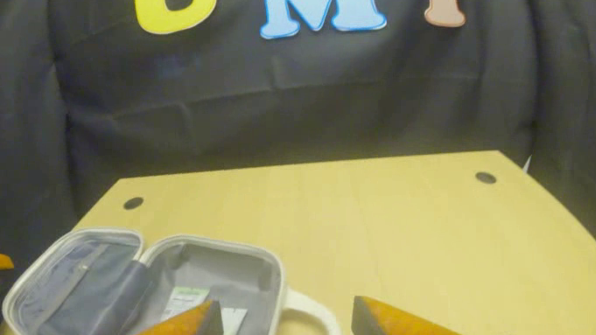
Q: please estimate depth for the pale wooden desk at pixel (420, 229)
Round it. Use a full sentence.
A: From the lens, the pale wooden desk at pixel (420, 229) is about 17in away.
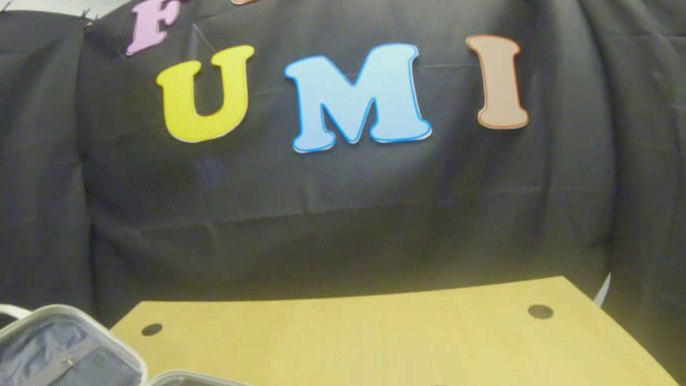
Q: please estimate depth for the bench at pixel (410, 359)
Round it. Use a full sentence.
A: From the lens, the bench at pixel (410, 359) is about 17in away.
